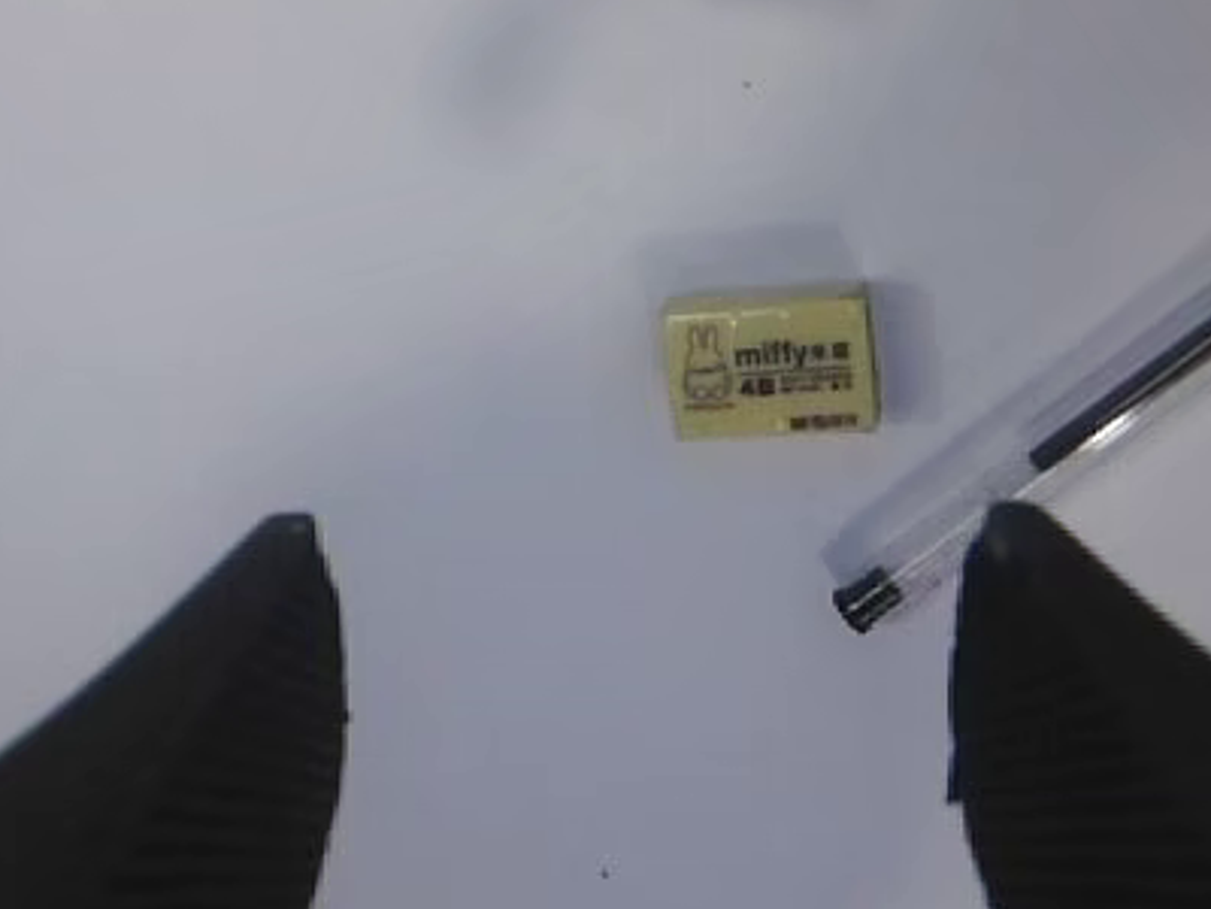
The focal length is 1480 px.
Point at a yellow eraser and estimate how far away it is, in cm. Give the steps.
Location: (770, 365)
Edge pixels: (672, 368), (874, 357)
Apparent size = √((874 − 672)² + (368 − 357)²) = 202 px
True size ≈ 3.2 cm
Distance = focal length × true size / apparent size = 1480 × 3.2 / 202 = 23.4 cm
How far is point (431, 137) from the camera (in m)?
0.248
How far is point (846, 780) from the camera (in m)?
0.251
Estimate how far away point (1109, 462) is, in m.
0.232
